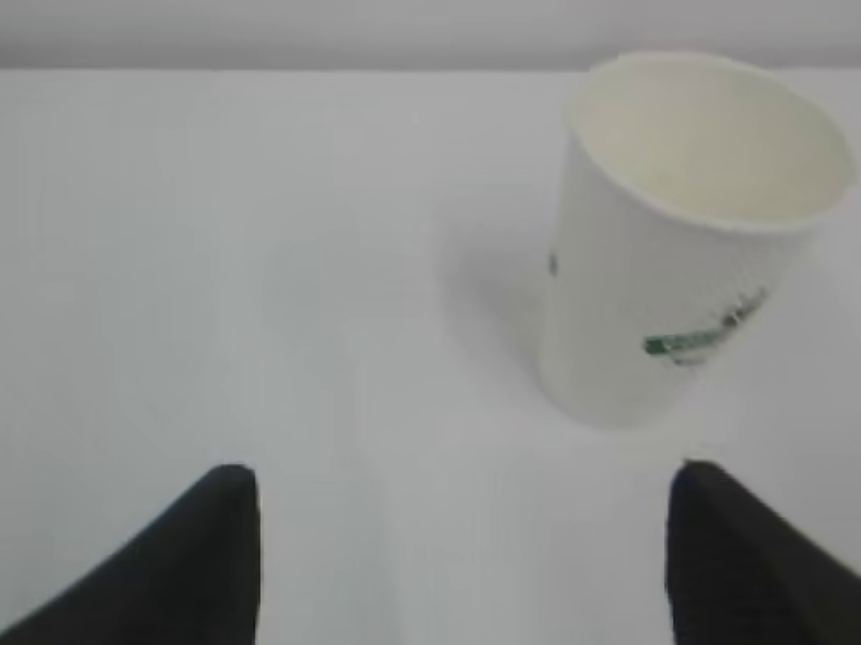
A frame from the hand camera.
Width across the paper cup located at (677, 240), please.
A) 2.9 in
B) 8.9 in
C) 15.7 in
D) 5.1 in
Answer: A
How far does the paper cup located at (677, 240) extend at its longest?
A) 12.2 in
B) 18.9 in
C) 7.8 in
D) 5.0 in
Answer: D
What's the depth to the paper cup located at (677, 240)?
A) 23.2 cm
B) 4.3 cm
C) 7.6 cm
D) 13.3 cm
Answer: A
